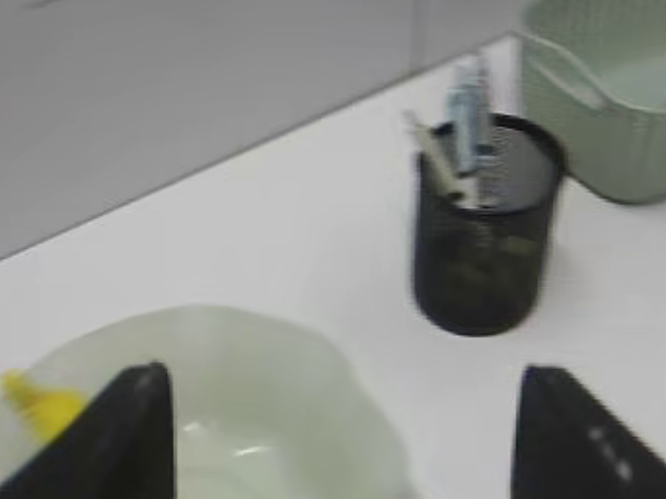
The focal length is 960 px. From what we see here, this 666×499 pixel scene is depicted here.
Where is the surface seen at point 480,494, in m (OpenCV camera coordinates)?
(0.072, 0.119, 0.482)

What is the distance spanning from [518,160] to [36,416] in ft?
0.94

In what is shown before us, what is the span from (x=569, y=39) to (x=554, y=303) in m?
0.22

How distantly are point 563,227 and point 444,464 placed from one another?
0.19 m

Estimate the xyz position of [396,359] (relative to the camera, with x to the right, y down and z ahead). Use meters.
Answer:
(0.035, 0.061, 0.541)

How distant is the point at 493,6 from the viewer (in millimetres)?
734

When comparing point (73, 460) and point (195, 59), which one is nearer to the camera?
point (73, 460)

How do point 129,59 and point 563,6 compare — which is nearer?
point 129,59

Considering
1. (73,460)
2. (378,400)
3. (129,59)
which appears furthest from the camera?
(129,59)

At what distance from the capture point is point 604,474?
92mm

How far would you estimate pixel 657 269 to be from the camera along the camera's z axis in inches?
22.76

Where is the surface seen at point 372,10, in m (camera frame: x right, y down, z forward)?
(0.028, -0.168, 0.662)

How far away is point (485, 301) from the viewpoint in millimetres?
530

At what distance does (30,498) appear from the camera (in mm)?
87

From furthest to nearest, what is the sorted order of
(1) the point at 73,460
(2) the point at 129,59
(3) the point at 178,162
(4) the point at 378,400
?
(3) the point at 178,162 → (2) the point at 129,59 → (4) the point at 378,400 → (1) the point at 73,460

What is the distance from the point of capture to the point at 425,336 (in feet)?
1.81

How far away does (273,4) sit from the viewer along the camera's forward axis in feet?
1.99

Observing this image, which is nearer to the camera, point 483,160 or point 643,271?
point 483,160

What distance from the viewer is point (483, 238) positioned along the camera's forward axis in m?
0.49

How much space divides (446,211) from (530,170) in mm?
71

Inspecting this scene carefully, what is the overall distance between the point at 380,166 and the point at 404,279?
4.14 inches

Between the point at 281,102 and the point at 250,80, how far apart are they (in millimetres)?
37

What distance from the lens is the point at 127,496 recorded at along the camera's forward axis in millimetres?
98
